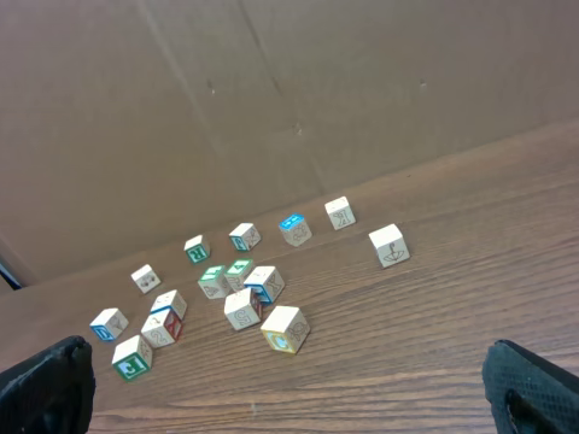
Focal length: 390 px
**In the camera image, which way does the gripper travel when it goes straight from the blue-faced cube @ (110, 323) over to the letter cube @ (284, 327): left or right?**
Right.

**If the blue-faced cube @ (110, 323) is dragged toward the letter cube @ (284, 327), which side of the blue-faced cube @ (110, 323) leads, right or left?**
Right.

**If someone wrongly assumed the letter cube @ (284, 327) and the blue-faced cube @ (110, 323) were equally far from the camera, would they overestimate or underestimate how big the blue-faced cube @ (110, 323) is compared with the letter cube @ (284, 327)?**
Underestimate.

